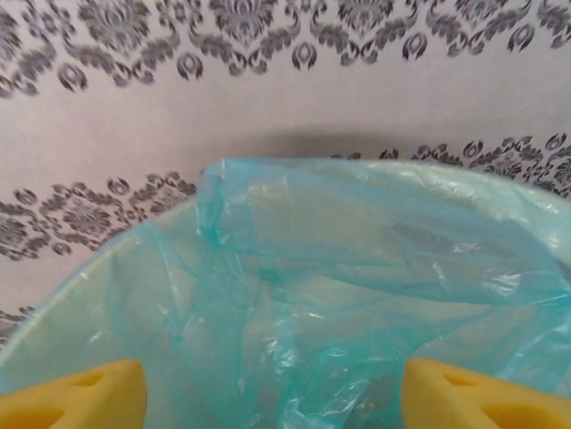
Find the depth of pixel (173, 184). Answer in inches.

10.8 in.

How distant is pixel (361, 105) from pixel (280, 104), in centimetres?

4.9 cm.

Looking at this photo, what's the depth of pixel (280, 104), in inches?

9.5 in.

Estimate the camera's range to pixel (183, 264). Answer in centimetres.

16.9 cm.

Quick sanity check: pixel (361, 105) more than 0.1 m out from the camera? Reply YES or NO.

YES.

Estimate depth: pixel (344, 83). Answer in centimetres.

23.7 cm.

